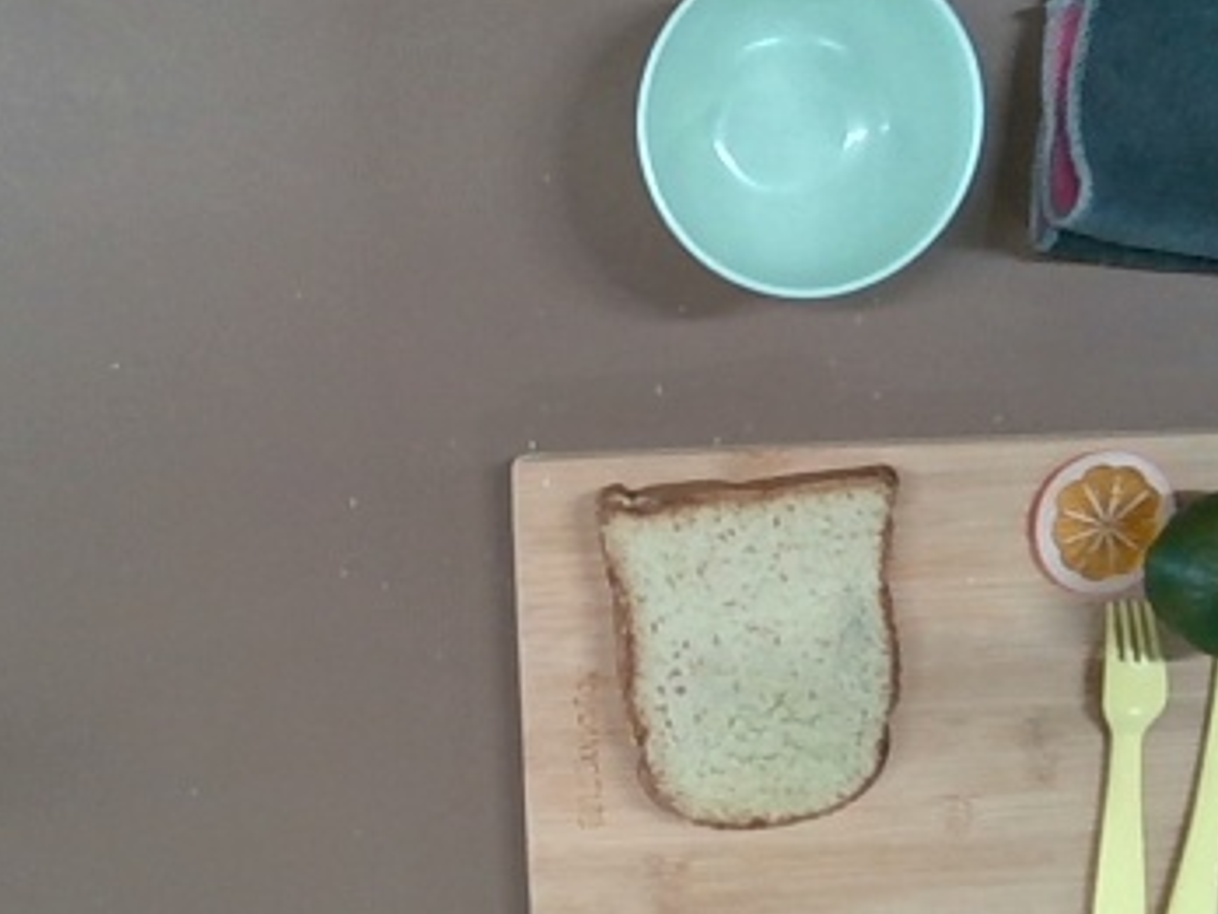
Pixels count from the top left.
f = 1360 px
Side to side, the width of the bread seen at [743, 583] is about 11 cm.
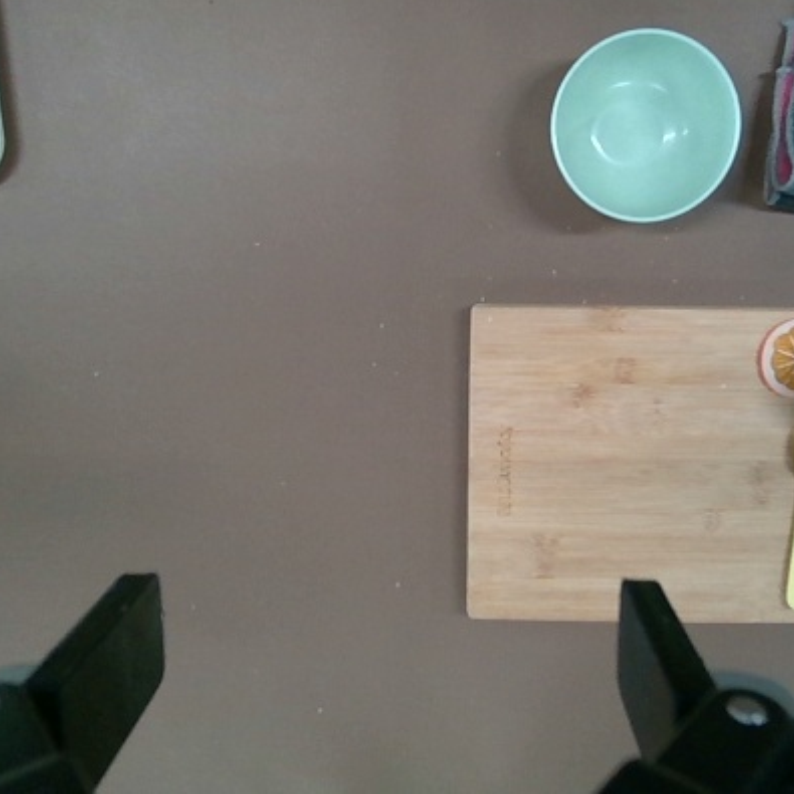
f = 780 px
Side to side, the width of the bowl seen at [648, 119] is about 12 cm.
